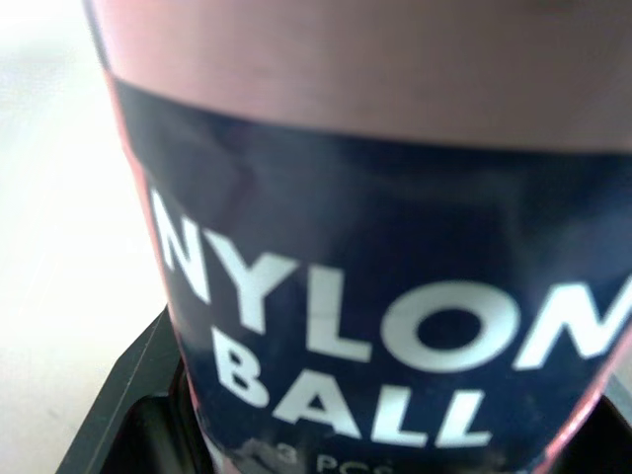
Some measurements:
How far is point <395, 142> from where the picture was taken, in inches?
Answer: Around 1.5 in.
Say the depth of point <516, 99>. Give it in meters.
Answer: It's roughly 0.036 m from the lens.
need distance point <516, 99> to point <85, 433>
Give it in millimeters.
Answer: Roughly 69 mm in a straight line.
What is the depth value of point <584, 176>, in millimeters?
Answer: Its depth is about 39 mm.
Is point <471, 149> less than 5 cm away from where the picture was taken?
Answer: Yes.
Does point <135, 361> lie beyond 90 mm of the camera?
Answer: No.
